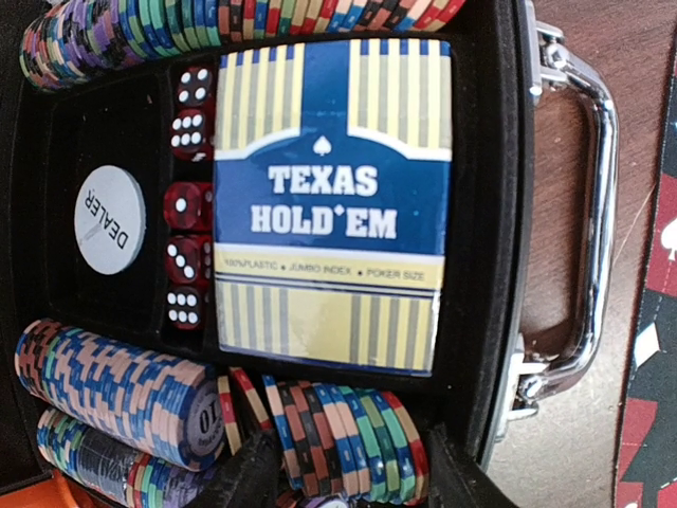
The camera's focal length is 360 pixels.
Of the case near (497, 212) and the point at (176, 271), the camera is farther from the point at (176, 271).
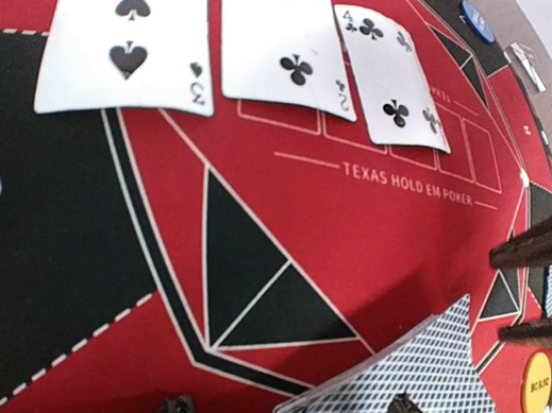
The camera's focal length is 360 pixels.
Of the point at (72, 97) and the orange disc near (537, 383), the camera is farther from the orange disc near (537, 383).
